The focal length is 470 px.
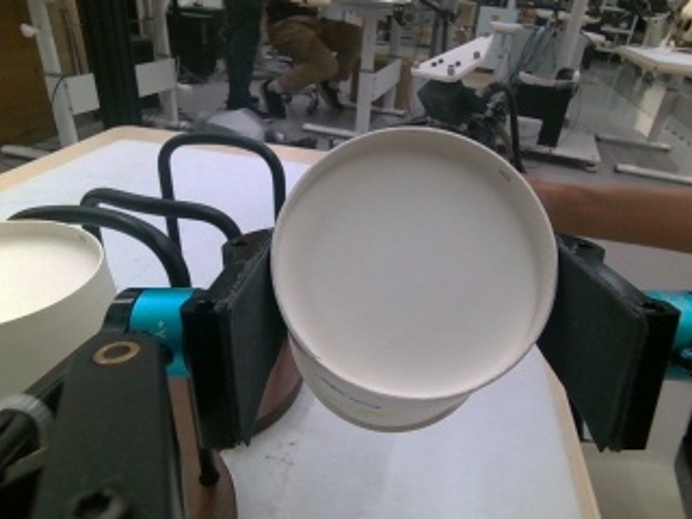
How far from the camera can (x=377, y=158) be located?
95mm

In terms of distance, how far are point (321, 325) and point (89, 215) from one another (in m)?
0.11

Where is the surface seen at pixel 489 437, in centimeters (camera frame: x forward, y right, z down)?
(25.3, 7.9, 9.8)

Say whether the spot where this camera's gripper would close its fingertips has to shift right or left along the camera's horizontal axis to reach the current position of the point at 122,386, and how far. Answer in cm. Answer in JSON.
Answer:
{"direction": "left", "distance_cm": 4.4}

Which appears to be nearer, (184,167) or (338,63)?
(184,167)

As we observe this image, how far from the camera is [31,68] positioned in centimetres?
213.0

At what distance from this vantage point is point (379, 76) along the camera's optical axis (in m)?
2.72

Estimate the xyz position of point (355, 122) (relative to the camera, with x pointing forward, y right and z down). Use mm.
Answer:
(2965, 65, -868)

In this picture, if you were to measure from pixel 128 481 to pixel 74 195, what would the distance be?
0.50 meters

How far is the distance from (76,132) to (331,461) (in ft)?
7.35

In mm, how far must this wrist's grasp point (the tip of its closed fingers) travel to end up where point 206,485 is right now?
151

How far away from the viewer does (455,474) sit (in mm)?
231

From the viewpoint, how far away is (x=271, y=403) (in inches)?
9.83

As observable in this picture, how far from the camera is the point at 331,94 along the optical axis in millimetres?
3096

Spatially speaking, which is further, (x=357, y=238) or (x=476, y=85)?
(x=476, y=85)

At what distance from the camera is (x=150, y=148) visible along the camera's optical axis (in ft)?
2.06

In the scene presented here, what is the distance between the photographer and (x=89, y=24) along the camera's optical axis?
4.015 feet

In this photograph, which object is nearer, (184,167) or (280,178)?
(280,178)

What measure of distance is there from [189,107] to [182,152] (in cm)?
246.9

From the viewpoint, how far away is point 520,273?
0.296 feet

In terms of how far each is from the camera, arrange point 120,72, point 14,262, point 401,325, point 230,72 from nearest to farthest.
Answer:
point 401,325
point 14,262
point 120,72
point 230,72

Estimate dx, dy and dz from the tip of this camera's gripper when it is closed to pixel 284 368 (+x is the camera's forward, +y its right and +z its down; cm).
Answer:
(15.8, -5.0, 5.5)

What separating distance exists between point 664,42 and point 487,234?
432.1 centimetres

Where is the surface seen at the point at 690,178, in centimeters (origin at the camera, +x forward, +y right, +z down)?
(286.5, 219.0, -51.6)

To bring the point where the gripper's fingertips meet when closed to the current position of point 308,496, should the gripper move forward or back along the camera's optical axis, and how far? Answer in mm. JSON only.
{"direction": "forward", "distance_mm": 104}

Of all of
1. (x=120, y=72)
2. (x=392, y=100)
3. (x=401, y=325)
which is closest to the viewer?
(x=401, y=325)
